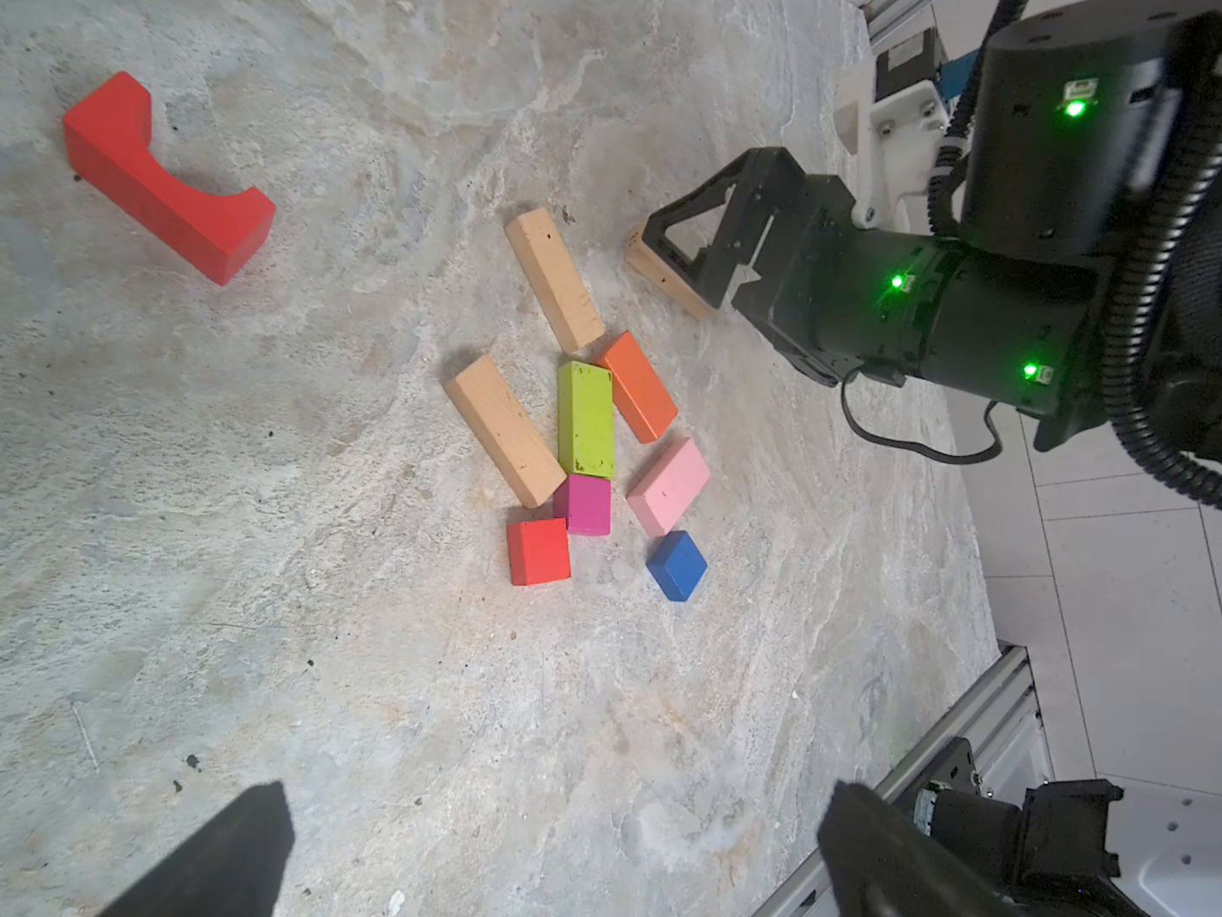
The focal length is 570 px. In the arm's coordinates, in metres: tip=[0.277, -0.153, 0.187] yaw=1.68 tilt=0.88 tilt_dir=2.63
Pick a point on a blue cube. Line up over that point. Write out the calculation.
Blue cube: at (674, 566)
Spot straight below the gripper: (299, 700)
Gap right in the picture ≈ 0.207 m
Gap up in the picture ≈ 0.058 m
Picture right, in the arm's axes = (cos(yaw), sin(yaw)) = (cos(1.68), sin(1.68)) = (-0.109, 0.994)
Picture up, in the arm's axes = (-sin(yaw), cos(yaw)) = (-0.994, -0.109)
Move = gap right × picture right + gap up × picture up = 0.207 × (-0.109, 0.994) + 0.058 × (-0.994, -0.109) = (-0.080, 0.199) m
Goal = tip + move = (0.277, -0.153) + (-0.080, 0.199) = (0.197, 0.046) m
Length of the move = √((-0.080)² + 0.199²) = 0.214 m
Lined up to begin with (within 0.02 m)? 0.214 ≥ 0.02, so no
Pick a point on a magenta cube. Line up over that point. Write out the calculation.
Magenta cube: at (582, 502)
Spot straight below the gripper: (299, 700)
Gap right in the picture ≈ 0.134 m
Gap up in the picture ≈ 0.088 m
Picture right, in the arm's axes = (cos(yaw), sin(yaw)) = (cos(1.68), sin(1.68)) = (-0.109, 0.994)
Picture up, in the arm's axes = (-sin(yaw), cos(yaw)) = (-0.994, -0.109)
Move = gap right × picture right + gap up × picture up = 0.134 × (-0.109, 0.994) + 0.088 × (-0.994, -0.109) = (-0.102, 0.124) m
Goal = tip + move = (0.277, -0.153) + (-0.102, 0.124) = (0.175, -0.029) m
Length of the move = √((-0.102)² + 0.124²) = 0.161 m
Lined up to begin with (within 0.02 m)? 0.161 ≥ 0.02, so no
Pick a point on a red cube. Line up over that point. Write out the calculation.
Red cube: at (537, 541)
Spot straight below the gripper: (299, 700)
Gap right in the picture ≈ 0.105 m
Gap up in the picture ≈ 0.066 m
Picture right, in the arm's axes = (cos(yaw), sin(yaw)) = (cos(1.68), sin(1.68)) = (-0.109, 0.994)
Picture up, in the arm's axes = (-sin(yaw), cos(yaw)) = (-0.994, -0.109)
Move = gap right × picture right + gap up × picture up = 0.105 × (-0.109, 0.994) + 0.066 × (-0.994, -0.109) = (-0.077, 0.097) m
Goal = tip + move = (0.277, -0.153) + (-0.077, 0.097) = (0.200, -0.056) m
Length of the move = √((-0.077)² + 0.097²) = 0.124 m
Lined up to begin with (within 0.02 m)? 0.124 ≥ 0.02, so no
